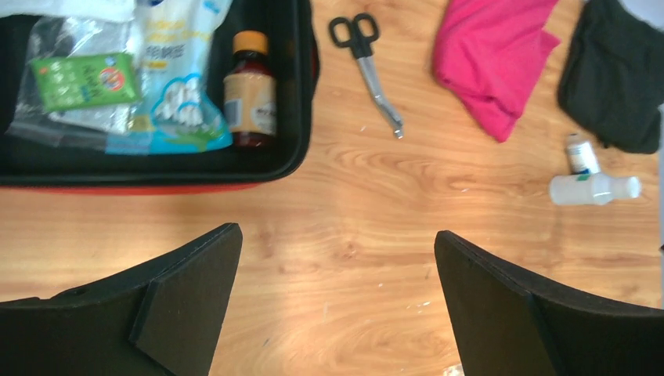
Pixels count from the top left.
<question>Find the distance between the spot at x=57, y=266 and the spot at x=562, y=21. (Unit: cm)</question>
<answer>Approximately 73.1 cm</answer>
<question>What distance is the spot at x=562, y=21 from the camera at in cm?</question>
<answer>Approximately 54.6 cm</answer>
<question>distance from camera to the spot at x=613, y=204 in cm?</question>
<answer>Approximately 58.6 cm</answer>
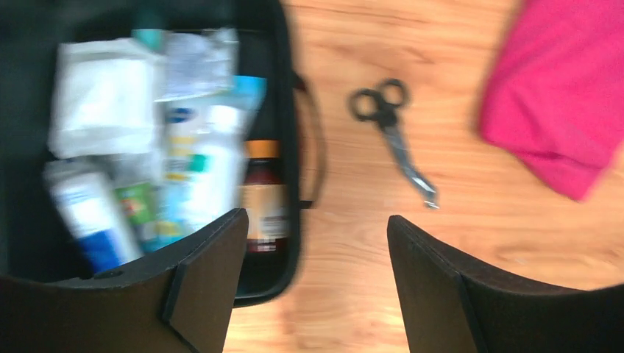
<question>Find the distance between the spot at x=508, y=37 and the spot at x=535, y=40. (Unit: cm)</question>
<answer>Approximately 2.6 cm</answer>
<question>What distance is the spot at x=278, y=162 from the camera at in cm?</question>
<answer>Approximately 28.9 cm</answer>
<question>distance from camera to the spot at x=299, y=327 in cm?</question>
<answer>Approximately 32.9 cm</answer>
